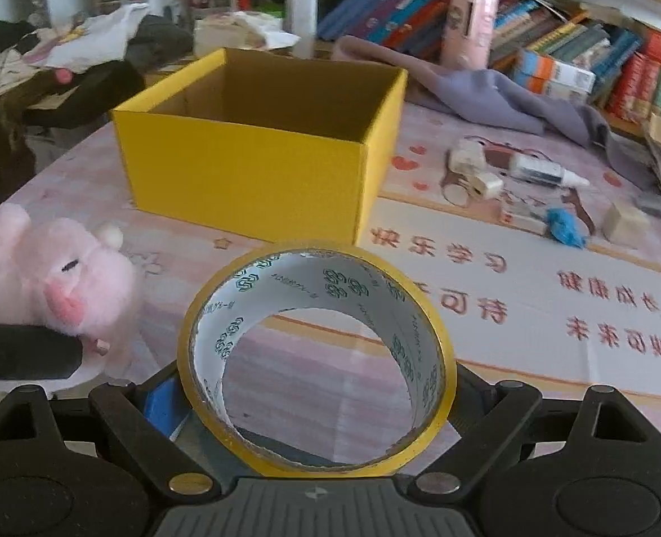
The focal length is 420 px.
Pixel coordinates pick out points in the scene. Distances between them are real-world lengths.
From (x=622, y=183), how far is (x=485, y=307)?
421 mm

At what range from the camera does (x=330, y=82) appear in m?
0.463

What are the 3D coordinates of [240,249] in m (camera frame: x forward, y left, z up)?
(0.376, 0.081, 0.018)

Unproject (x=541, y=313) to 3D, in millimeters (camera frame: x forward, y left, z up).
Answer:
(344, -191, -41)

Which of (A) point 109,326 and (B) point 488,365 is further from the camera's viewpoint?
(B) point 488,365

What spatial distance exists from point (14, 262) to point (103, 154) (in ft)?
1.477

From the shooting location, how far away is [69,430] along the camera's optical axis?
0.236 feet

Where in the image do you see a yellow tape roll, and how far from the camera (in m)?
(317, 360), 0.301 m

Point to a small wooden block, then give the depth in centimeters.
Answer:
(624, 220), 40.4 centimeters

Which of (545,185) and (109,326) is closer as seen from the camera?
(109,326)

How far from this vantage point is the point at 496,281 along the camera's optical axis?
369mm

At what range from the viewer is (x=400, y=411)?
0.301 meters

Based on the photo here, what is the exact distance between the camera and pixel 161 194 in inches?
15.07

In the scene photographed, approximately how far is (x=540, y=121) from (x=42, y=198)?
0.744 metres

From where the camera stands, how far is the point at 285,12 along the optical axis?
2.478ft

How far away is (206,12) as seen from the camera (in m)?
0.835

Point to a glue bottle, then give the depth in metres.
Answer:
[548, 171], 0.482 metres

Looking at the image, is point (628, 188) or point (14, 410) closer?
point (14, 410)

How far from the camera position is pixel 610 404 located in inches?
2.96

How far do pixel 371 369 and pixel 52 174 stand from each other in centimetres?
46.9

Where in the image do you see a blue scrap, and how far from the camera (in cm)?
(567, 225), 40.5 cm
